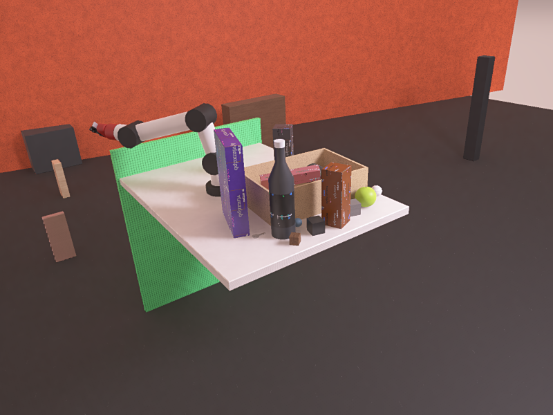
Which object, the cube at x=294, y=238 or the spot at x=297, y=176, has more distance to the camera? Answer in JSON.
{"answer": "spot at x=297, y=176"}

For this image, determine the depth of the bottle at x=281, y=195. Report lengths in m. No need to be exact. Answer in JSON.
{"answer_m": 1.3}

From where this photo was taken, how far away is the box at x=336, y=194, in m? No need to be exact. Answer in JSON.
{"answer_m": 1.4}

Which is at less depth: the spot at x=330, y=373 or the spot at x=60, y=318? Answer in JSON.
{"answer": "spot at x=330, y=373"}

